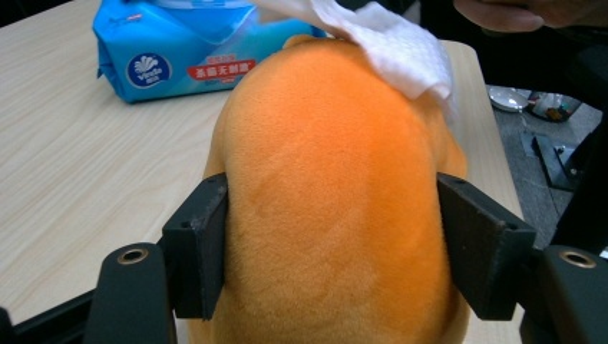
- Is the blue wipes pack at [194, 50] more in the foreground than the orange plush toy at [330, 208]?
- nope
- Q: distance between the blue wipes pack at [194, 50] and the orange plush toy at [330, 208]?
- approx 24.0 centimetres
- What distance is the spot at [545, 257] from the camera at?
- 6.3 centimetres, roughly.
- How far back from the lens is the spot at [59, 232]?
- Roughly 18.8 centimetres from the viewpoint.
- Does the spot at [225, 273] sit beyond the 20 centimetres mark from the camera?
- nope
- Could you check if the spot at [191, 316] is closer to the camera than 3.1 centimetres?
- nope
